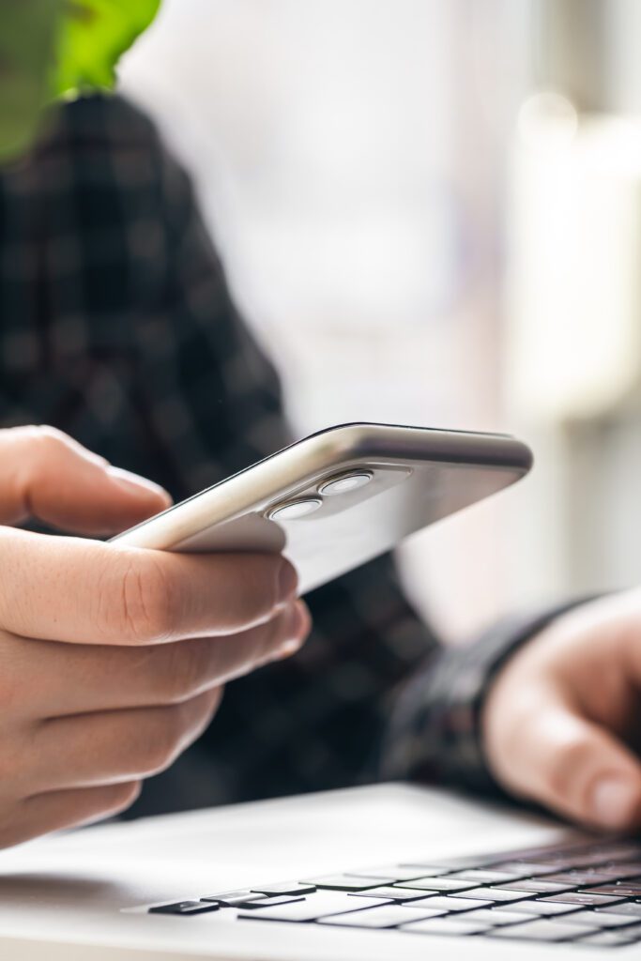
Taking its longest dimension, the keyboard key at (311,908) measures about 1.2 inches.
The segment joining the keyboard key at (311,908) and the silver smartphone at (338,495) has a length of 3.2 inches.
The distance between the lens and the keyboard key at (311,908) is 13.3 inches.
